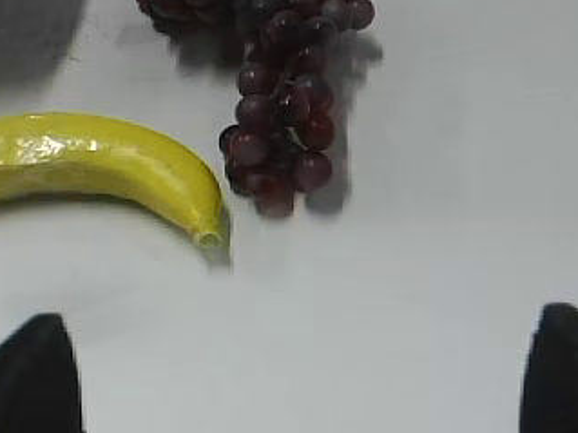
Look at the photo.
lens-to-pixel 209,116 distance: 44.5 cm
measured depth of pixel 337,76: 46.6 cm
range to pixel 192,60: 47.0 cm
